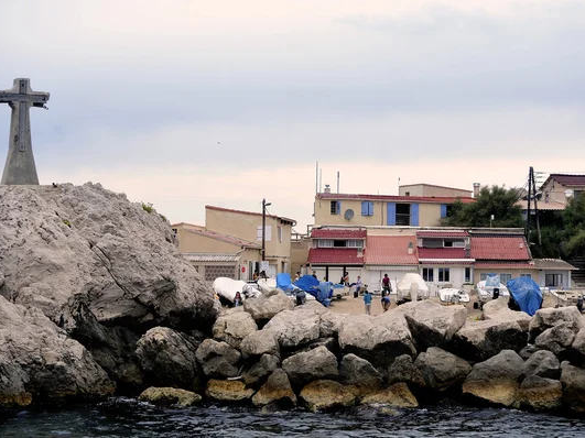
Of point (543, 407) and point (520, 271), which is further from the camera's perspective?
point (520, 271)

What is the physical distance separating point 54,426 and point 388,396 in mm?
12022

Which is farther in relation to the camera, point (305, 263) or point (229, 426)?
point (305, 263)

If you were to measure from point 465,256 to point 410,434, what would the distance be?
39.1m

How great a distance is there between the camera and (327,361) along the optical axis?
3627cm

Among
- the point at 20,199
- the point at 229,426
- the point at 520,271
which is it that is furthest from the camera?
the point at 520,271

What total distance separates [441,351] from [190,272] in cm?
1233

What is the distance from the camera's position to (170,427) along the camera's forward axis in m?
31.5

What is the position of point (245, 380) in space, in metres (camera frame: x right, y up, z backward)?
(-1.80, -6.14, -37.05)

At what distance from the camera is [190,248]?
65.1 metres

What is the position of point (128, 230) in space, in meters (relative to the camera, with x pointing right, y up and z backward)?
(-7.08, -0.50, -41.96)

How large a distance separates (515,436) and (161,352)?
13699 millimetres

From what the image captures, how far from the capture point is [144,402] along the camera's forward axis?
35.6 metres

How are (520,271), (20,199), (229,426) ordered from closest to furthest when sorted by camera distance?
(229,426) → (20,199) → (520,271)

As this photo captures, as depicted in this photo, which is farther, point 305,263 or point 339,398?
point 305,263

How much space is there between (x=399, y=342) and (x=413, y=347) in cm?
76

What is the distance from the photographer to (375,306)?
55.4 meters

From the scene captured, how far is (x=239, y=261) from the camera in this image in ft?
205

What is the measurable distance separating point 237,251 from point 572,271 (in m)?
25.7

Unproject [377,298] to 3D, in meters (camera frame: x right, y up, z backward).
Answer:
(5.07, -4.77, -58.28)

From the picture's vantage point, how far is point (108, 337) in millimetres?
38330

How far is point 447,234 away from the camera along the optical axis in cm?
7106

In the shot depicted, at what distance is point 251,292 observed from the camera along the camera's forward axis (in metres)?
53.1
